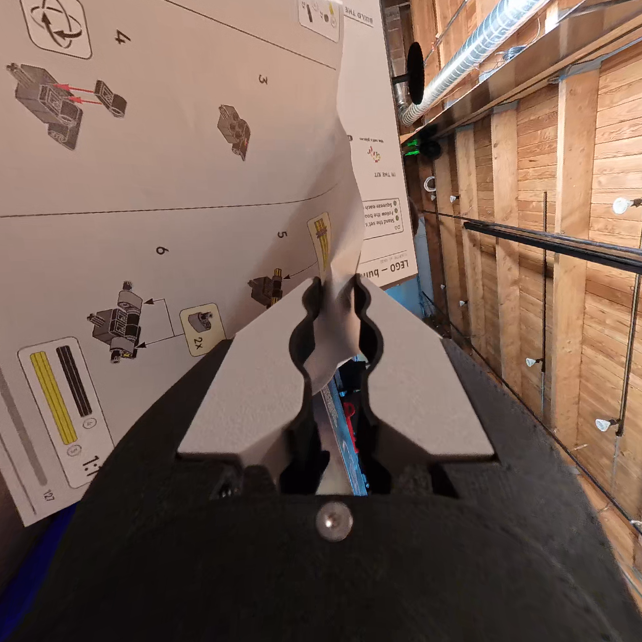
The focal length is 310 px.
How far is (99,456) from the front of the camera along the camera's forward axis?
143 millimetres

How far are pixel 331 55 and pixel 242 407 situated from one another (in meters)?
0.213

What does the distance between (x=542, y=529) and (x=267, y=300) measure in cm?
15.9

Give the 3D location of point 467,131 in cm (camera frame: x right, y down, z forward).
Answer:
(237.6, -307.4, 470.1)

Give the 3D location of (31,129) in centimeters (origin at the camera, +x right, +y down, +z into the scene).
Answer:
(-10.2, -6.8, 11.1)

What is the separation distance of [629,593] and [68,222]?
0.184m

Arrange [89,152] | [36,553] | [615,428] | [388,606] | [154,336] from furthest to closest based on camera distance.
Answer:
[615,428] → [36,553] → [154,336] → [89,152] → [388,606]

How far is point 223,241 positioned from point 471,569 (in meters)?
0.162

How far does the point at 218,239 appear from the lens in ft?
0.540

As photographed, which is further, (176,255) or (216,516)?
(176,255)

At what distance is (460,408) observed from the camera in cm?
7.2

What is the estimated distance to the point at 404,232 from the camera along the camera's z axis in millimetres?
275

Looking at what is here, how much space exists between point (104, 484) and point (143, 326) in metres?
0.100

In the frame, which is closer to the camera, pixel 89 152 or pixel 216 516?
pixel 216 516

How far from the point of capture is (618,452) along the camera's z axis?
3183mm

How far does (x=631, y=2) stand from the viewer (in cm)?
137.6

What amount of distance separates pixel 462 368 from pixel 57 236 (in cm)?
15.4

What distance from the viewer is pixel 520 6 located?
2.065 meters

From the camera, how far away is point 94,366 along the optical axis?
13.8 cm

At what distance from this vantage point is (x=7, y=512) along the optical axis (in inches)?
10.56

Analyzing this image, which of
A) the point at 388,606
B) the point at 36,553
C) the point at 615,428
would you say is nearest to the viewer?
the point at 388,606

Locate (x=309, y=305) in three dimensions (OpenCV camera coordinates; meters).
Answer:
(-0.004, -0.006, 0.113)

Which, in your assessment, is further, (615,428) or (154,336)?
(615,428)
